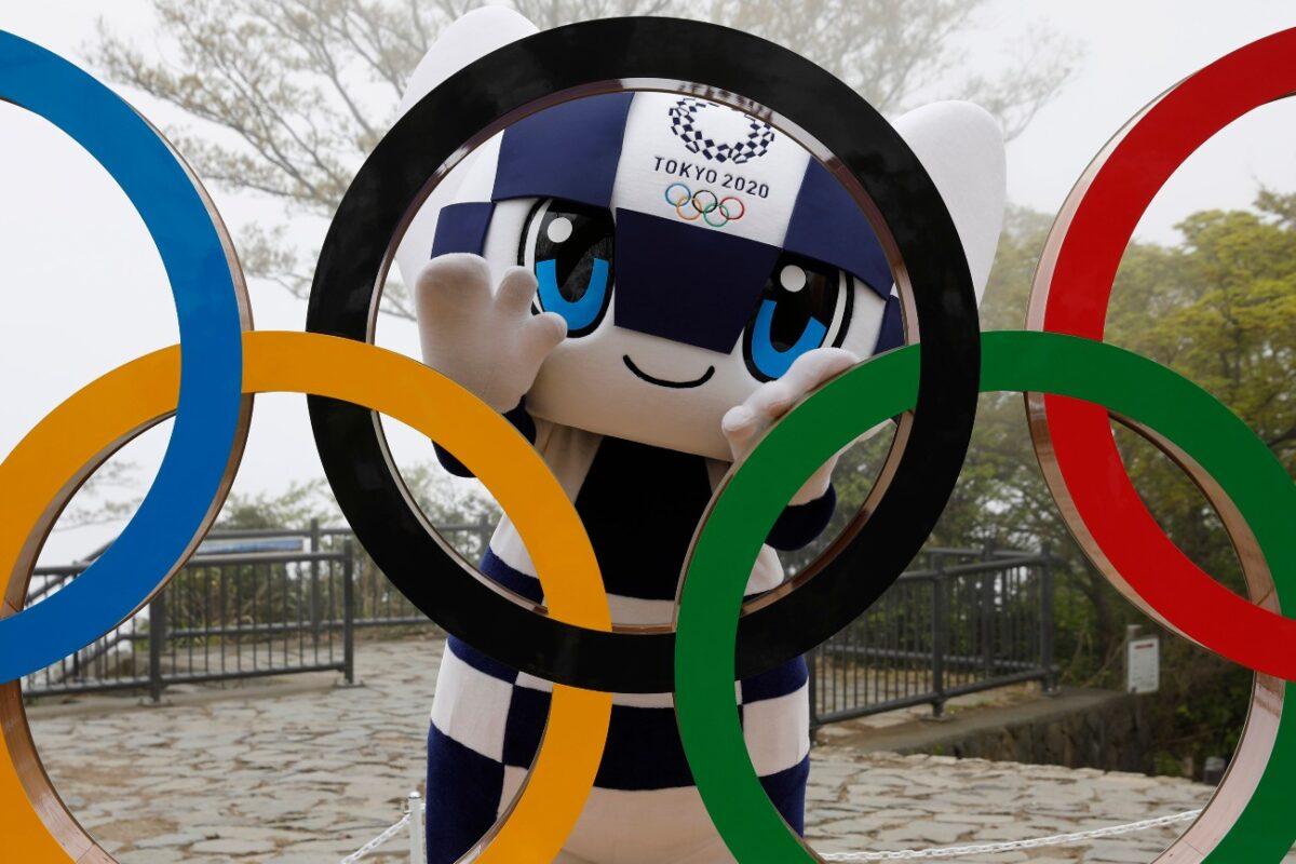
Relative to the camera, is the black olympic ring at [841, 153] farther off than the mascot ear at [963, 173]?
No.

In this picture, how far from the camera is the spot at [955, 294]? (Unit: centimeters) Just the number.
325.9

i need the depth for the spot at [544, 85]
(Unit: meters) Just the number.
3.227

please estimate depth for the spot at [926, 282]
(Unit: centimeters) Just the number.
325.3

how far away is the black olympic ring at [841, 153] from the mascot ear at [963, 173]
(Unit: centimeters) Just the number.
118.0

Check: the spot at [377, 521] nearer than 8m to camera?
Yes.

